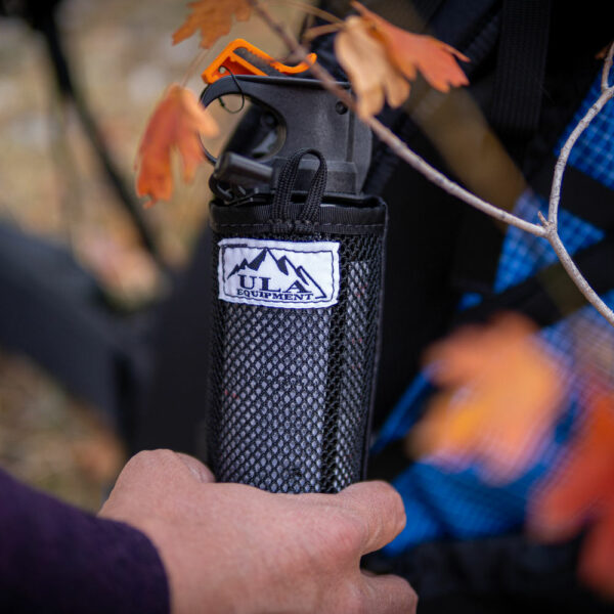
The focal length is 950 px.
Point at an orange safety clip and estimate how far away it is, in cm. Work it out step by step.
Pixel: (249, 62)
Endpoints: (205, 69), (314, 61)
Span in the image = √((314 - 205)² + (69 - 61)²) = 109 px
Real span ≈ 3.7 cm
Depth = focal length · real span / span in the image = 950 · 3.7 / 109 = 32.2 cm
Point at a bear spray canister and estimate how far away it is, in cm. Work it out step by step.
Pixel: (294, 297)
Endpoints: (291, 490), (300, 79)
Span in the image = √((300 - 291)² + (490 - 79)²) = 411 px
Real span ≈ 13.8 cm
Depth = focal length · real span / span in the image = 950 · 13.8 / 411 = 31.9 cm
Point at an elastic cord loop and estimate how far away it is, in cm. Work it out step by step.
Pixel: (290, 184)
Endpoints: (284, 218), (313, 149)
Span in the image = √((313 - 284)² + (218 - 149)²) = 75 px
Real span ≈ 2.4 cm
Depth = focal length · real span / span in the image = 950 · 2.4 / 75 = 30.4 cm
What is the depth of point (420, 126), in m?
0.358
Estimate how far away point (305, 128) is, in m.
0.317
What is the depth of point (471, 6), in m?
0.336
